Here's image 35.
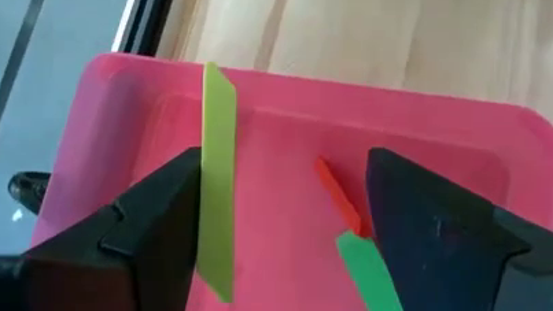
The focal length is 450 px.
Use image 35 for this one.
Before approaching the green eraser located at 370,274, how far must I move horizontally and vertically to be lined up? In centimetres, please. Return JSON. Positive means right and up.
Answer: {"right_cm": 5.2, "up_cm": -11.9}
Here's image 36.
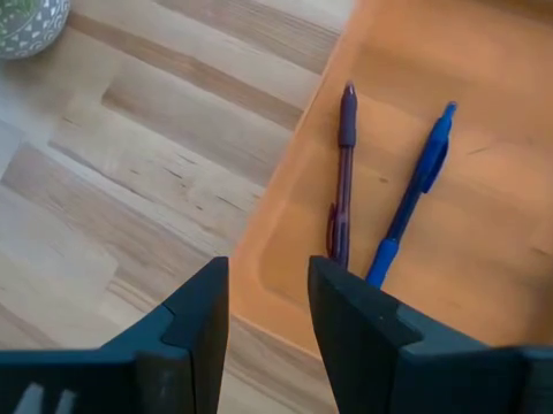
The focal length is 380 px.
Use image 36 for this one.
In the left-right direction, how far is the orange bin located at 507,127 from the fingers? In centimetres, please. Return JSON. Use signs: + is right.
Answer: {"right_cm": 16.5}
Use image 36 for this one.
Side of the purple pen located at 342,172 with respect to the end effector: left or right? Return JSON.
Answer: {"estimate": "right"}
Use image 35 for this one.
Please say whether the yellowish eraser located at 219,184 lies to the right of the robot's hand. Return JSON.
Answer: {"estimate": false}
